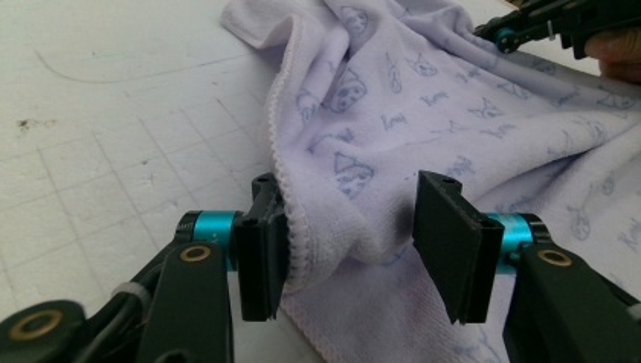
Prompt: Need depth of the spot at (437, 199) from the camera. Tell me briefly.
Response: The camera sees the spot at (437, 199) at a depth of 8.9 centimetres.

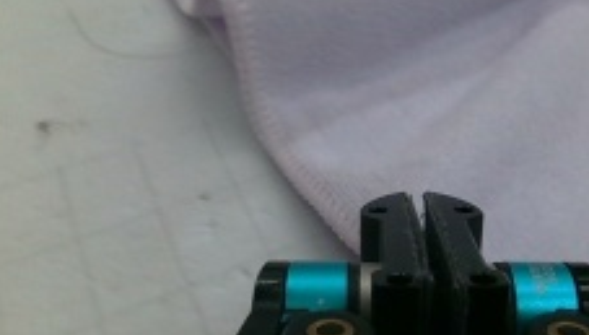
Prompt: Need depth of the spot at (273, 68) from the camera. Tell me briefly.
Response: The camera sees the spot at (273, 68) at a depth of 16.5 centimetres.

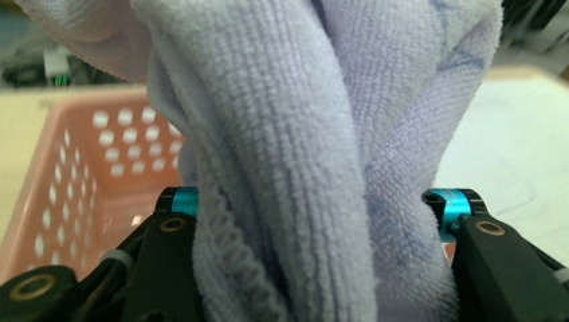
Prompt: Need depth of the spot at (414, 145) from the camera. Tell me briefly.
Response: The camera sees the spot at (414, 145) at a depth of 6.7 centimetres.

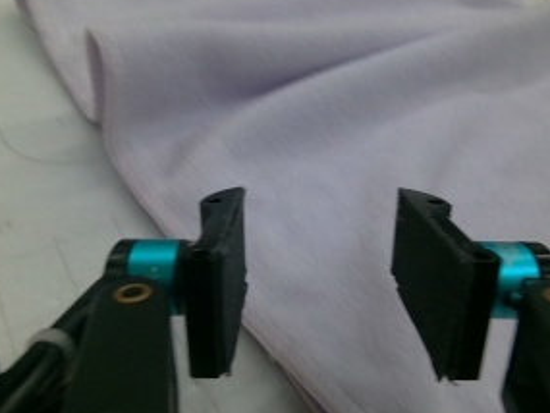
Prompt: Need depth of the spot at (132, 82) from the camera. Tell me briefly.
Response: The camera sees the spot at (132, 82) at a depth of 16.4 centimetres.

